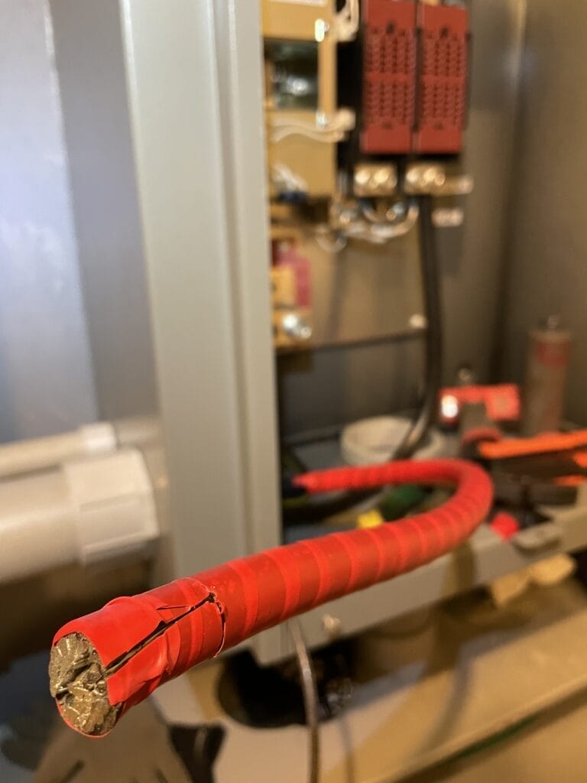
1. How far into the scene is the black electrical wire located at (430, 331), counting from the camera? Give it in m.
0.890 m
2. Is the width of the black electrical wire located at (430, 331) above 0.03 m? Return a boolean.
false
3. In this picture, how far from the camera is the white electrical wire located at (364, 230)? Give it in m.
0.879 m
